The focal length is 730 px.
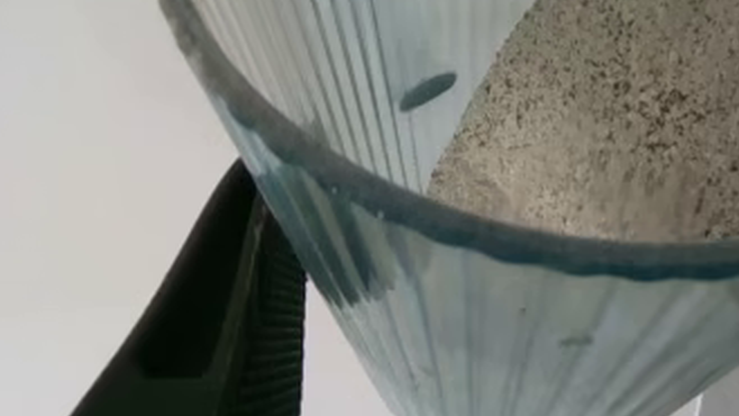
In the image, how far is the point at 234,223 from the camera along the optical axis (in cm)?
9.9

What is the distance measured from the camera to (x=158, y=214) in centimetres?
48.6

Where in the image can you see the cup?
(603, 124)

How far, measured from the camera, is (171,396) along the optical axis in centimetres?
7.9

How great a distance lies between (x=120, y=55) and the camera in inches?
15.93

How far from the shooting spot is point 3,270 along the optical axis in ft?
1.562

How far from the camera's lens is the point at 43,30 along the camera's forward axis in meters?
0.380
